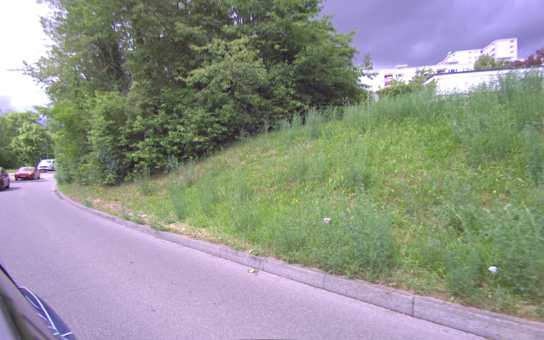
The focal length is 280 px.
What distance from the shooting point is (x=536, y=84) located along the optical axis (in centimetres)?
558

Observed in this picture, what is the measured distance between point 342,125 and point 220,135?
4.74m

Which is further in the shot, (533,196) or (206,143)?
(206,143)

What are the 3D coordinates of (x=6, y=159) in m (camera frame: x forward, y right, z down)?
(51.34, -47.43, -1.77)

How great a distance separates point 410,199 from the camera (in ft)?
14.6

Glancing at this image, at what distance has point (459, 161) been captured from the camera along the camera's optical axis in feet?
15.9

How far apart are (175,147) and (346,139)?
6.76m

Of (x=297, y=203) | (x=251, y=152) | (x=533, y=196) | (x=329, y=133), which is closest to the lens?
(x=533, y=196)

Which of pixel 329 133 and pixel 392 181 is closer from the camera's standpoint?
pixel 392 181

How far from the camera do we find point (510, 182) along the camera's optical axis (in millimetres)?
4059

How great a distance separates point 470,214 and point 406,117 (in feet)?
13.7

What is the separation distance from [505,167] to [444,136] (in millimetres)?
1538

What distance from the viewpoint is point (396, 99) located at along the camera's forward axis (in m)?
7.33

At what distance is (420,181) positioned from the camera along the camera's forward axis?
15.8 ft

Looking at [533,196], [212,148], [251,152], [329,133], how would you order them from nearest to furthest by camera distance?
[533,196] < [329,133] < [251,152] < [212,148]

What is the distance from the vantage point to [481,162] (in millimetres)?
4499

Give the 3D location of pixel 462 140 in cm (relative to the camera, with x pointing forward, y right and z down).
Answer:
(530, 365, -51)

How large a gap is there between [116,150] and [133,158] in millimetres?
1085

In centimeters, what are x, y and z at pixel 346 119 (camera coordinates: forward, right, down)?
(930, 259, -157)

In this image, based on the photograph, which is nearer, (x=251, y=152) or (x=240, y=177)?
(x=240, y=177)

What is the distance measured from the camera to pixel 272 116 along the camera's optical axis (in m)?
11.6

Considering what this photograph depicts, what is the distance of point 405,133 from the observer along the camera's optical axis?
647 cm

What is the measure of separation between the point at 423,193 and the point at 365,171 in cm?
107
